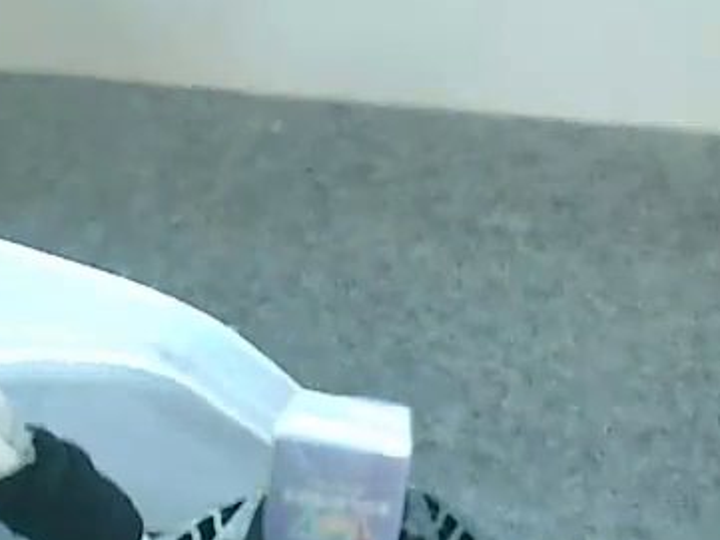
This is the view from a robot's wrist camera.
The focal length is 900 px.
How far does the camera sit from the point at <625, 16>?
approx. 45.1 cm
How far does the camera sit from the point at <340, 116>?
approx. 53.5 cm
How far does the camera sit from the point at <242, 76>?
approx. 55.9 cm
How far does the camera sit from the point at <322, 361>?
approx. 38.9 cm
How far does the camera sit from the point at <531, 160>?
approx. 47.6 cm
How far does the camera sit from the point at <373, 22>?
approx. 50.1 cm
